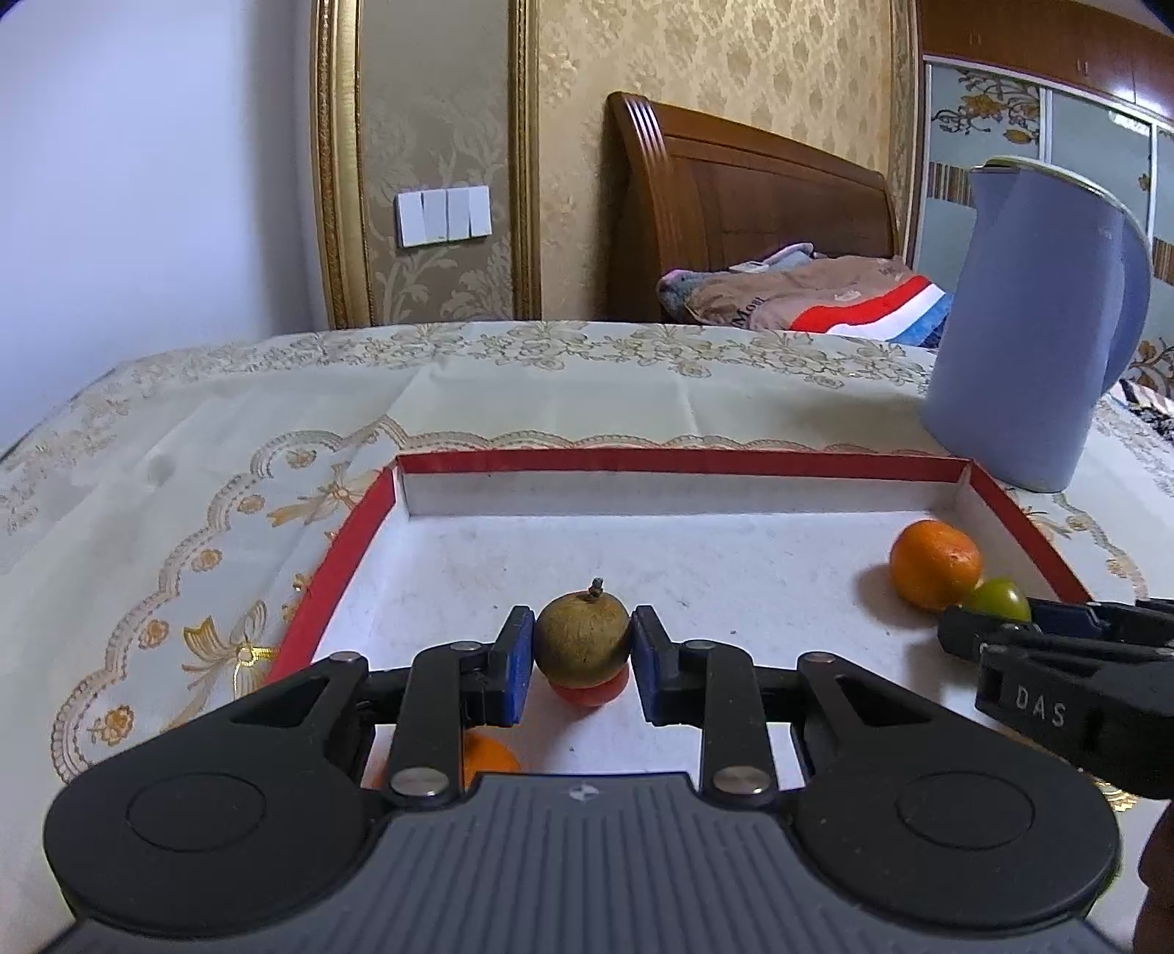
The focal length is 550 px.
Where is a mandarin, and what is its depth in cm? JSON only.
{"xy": [936, 566], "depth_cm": 19.5}
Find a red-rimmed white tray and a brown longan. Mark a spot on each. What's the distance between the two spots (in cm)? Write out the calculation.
Red-rimmed white tray: at (661, 464), depth ~ 25.9 cm
Brown longan: at (582, 641), depth ~ 13.9 cm
Offset in the image plane ~ 6.3 cm
Depth offset = 25.9 - 13.9 = 12.0 cm
Total distance = sqrt(offset in the image plane**2 + depth offset**2) = sqrt(6.3**2 + 12.0**2) = 13.6 cm
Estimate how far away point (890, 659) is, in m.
0.19
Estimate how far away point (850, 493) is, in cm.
26.5
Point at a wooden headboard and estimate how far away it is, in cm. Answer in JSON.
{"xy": [749, 191], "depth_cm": 126.0}
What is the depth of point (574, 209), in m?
1.03
